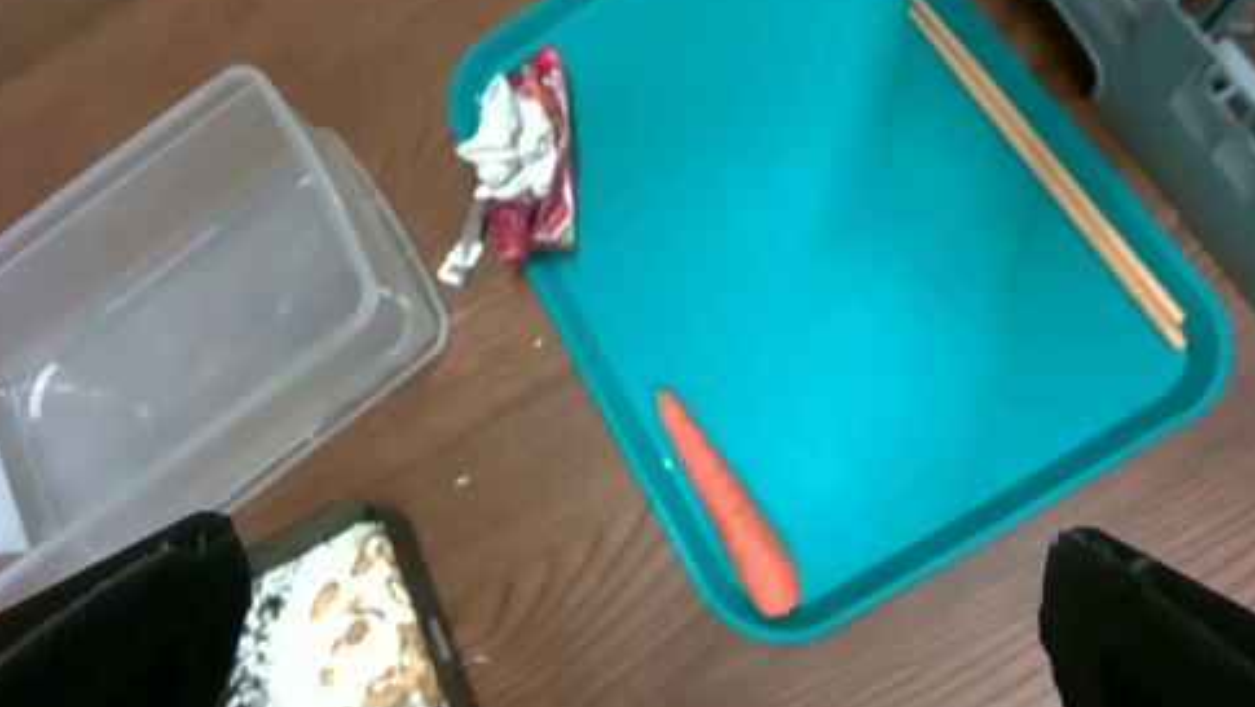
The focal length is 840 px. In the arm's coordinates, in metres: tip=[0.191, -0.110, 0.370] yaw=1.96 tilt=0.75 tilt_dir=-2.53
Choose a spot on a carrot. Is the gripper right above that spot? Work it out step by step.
Carrot: pixel (762, 560)
Going straight down, the gripper lands at: (787, 512)
Gap right in the image ≈ -0.013 m
Gap up in the image ≈ -0.023 m
Image right, in the arm's axes = (cos(yaw), sin(yaw)) = (cos(1.96), sin(1.96)) = (-0.379, 0.925)
Image up, in the arm's axes = (-sin(yaw), cos(yaw)) = (-0.925, -0.379)
Move = gap right · image right + gap up · image up = -0.013 · (-0.379, 0.925) + (-0.023) · (-0.925, -0.379) = (0.026, -0.003) m
Target = tip + move = (0.191, -0.110) + (0.026, -0.003) = (0.217, -0.113) m
Distance to move = √(0.026² + (-0.003)²) = 0.026 m
Lined up (within 0.02 m)? 0.026 ≥ 0.02, so no
